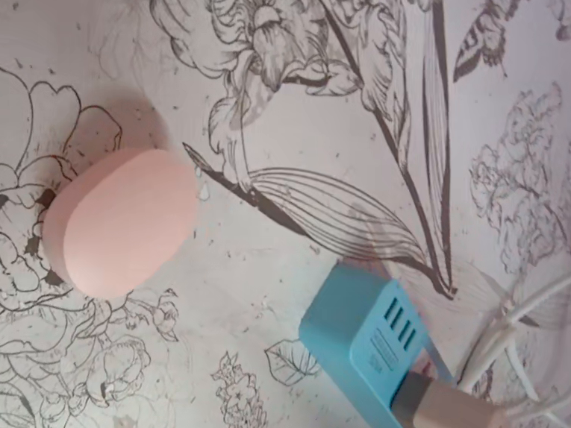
### Which is further off, point (x=74, y=321) or point (x=291, y=342)?
point (x=291, y=342)

### Which is further off, point (x=302, y=75) or point (x=55, y=13)?
point (x=302, y=75)

### Which is further off, point (x=291, y=122) or point (x=494, y=382)?
point (x=494, y=382)

### Could you estimate how far point (x=430, y=397) is from the camera?
30.8 centimeters

### Distance of point (x=55, y=13) relative to point (x=430, y=397)?
26.1 centimeters

